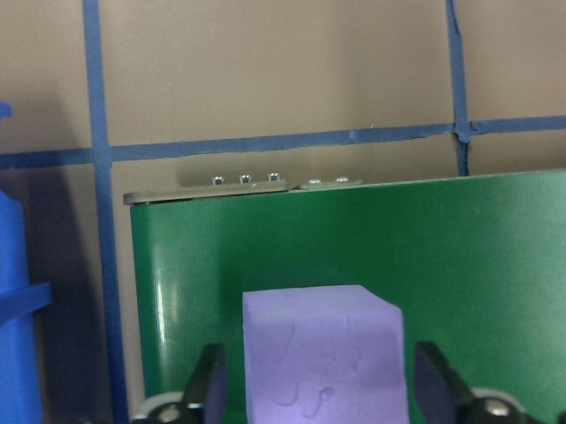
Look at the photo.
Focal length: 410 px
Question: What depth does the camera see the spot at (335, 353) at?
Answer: About 15.7 cm.

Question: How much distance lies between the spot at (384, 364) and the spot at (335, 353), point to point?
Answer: About 2.0 cm.

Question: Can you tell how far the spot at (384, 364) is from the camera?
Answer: About 15.8 cm.

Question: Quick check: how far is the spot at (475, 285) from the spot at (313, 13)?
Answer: About 20.6 cm.

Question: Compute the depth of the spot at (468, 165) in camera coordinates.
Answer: About 29.8 cm.

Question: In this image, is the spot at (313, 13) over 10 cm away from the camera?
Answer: Yes.

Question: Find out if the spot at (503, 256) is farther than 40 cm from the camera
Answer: No.

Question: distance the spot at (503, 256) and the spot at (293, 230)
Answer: About 11.3 cm.

